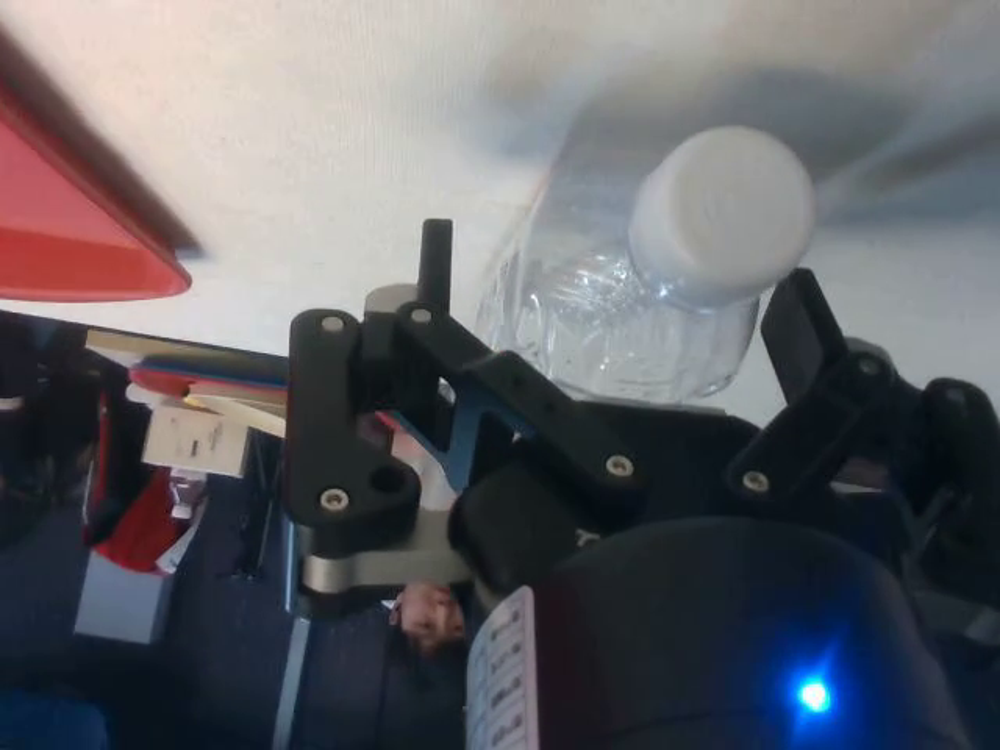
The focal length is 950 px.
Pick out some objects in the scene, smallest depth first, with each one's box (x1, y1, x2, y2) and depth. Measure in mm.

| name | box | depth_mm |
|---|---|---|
| red tray | [0, 88, 191, 302] | 416 |
| book | [184, 383, 288, 438] | 1274 |
| book | [86, 328, 233, 369] | 1276 |
| red cloth | [95, 469, 188, 573] | 2592 |

